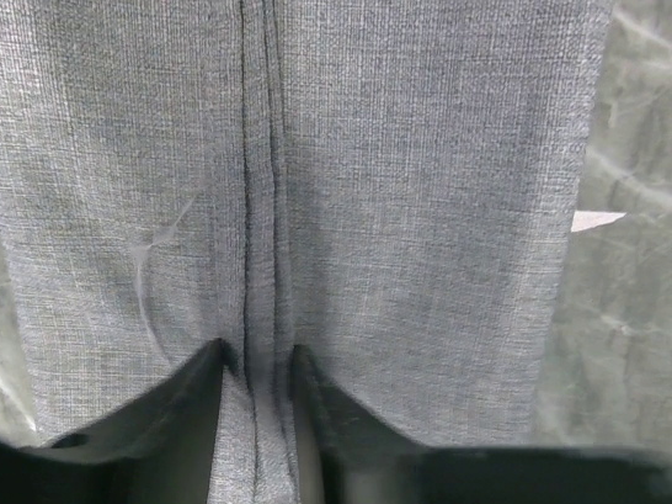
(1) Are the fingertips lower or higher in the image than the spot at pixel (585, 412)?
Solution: Higher
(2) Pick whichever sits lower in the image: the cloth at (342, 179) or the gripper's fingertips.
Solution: The gripper's fingertips
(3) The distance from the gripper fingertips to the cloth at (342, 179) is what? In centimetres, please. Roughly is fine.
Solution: About 6 centimetres
